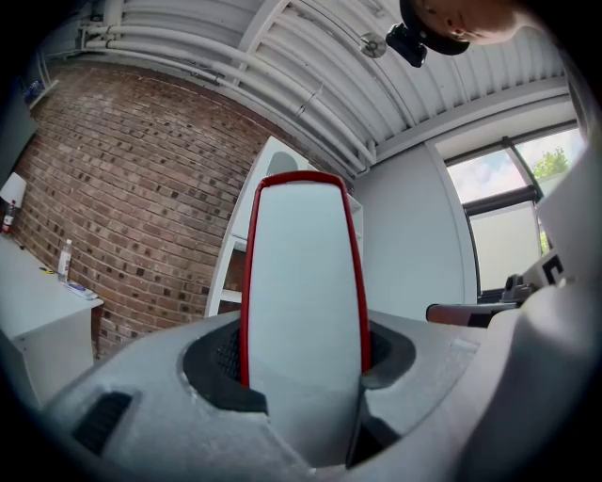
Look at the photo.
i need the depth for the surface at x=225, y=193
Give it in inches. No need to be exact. 34
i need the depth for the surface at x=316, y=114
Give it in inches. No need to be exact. 46
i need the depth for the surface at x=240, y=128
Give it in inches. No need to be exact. 39
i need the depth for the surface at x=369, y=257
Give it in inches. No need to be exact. 59
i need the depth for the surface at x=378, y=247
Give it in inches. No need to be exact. 58
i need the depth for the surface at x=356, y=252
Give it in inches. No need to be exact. 3
